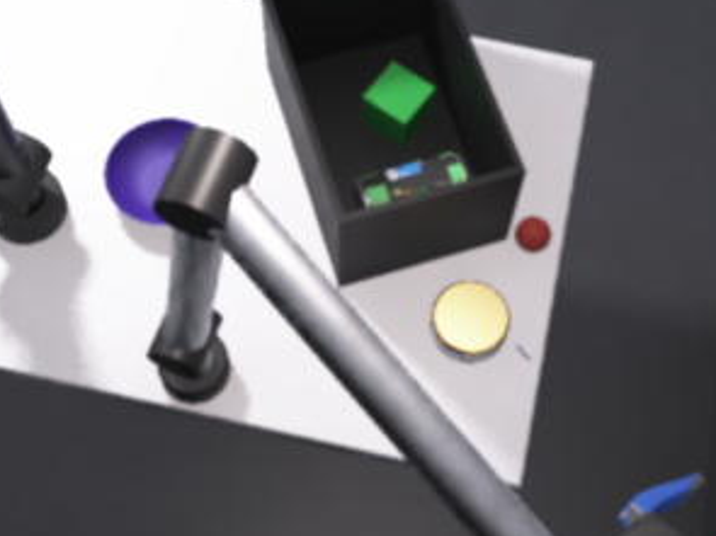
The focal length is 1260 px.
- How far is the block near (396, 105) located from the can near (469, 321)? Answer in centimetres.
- around 26 cm
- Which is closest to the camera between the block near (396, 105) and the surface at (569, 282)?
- the block near (396, 105)
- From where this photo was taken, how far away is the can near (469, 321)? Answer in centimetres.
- around 136 cm
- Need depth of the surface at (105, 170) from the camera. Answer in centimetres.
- around 143 cm
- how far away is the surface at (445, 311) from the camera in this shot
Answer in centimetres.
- around 136 cm
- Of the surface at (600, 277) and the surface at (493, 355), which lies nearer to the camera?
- the surface at (493, 355)
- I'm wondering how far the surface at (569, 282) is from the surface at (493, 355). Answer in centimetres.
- around 75 cm
